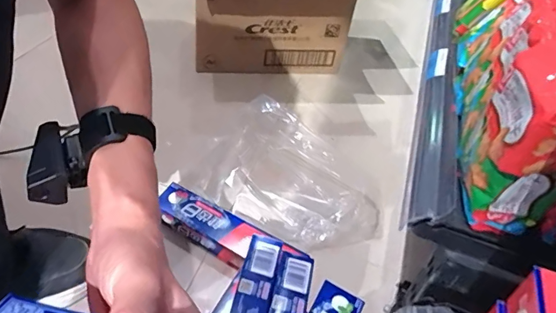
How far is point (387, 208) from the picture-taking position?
2.302 ft

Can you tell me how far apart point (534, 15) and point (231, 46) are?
0.55 metres

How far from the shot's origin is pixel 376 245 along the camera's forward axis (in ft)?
2.15

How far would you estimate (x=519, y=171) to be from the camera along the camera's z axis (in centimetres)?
36.2

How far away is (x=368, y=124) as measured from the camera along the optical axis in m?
0.86

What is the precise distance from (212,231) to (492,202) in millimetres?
336

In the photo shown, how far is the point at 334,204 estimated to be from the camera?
0.68 meters

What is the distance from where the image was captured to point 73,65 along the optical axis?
0.36 meters

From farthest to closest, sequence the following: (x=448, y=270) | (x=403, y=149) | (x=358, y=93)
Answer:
(x=358, y=93)
(x=403, y=149)
(x=448, y=270)

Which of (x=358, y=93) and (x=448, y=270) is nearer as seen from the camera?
(x=448, y=270)

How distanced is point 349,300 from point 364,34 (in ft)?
2.56

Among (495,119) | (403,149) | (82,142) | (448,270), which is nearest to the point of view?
(82,142)

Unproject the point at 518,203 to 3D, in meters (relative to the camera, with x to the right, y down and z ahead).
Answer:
(0.197, 0.037, 0.395)

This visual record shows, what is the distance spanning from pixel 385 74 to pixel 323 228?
0.46 metres

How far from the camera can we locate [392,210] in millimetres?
701

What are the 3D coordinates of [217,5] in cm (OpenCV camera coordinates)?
(-11.8, -29.2, 79.6)

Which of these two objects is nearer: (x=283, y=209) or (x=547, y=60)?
(x=547, y=60)

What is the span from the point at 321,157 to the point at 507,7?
307mm

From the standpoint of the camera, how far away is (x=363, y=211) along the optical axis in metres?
0.70

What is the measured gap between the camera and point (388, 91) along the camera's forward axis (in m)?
0.94

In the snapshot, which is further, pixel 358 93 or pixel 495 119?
pixel 358 93

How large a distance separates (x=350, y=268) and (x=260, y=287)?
8.11 inches

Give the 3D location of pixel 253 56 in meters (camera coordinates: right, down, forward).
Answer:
(-0.055, -0.213, 0.890)
